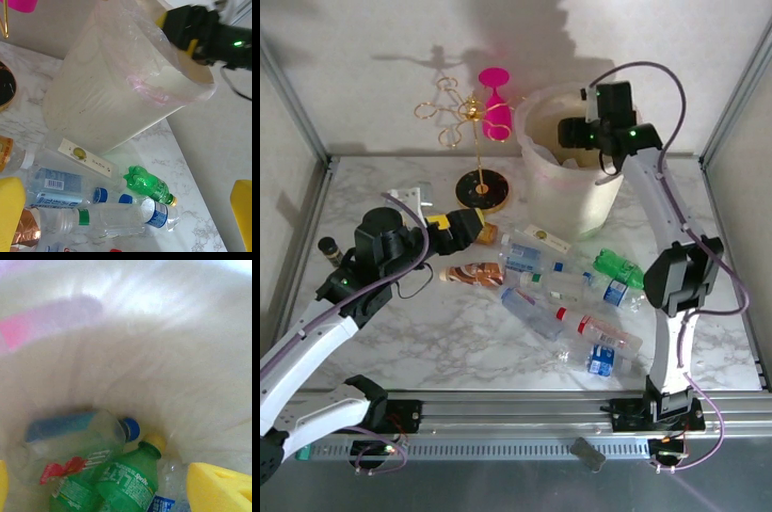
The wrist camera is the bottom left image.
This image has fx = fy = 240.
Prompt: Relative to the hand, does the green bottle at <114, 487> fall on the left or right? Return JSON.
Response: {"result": "right"}

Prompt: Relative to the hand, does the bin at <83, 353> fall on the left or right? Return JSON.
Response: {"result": "left"}

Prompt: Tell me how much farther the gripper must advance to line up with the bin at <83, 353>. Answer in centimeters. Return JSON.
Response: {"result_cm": 12.8}

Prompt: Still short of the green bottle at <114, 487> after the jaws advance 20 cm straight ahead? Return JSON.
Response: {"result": false}

